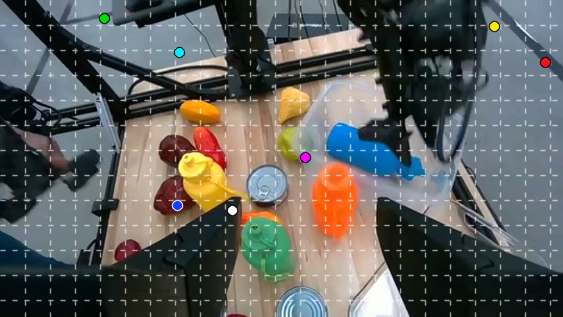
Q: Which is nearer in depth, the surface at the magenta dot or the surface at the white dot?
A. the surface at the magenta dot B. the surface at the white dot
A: B. the surface at the white dot
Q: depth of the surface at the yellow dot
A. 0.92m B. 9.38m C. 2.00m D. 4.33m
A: C. 2.00m
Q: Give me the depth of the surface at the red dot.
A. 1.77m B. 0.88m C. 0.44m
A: A. 1.77m
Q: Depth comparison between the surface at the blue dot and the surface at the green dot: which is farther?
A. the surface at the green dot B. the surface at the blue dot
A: A. the surface at the green dot
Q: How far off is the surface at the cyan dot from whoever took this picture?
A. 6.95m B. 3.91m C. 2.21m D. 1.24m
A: C. 2.21m
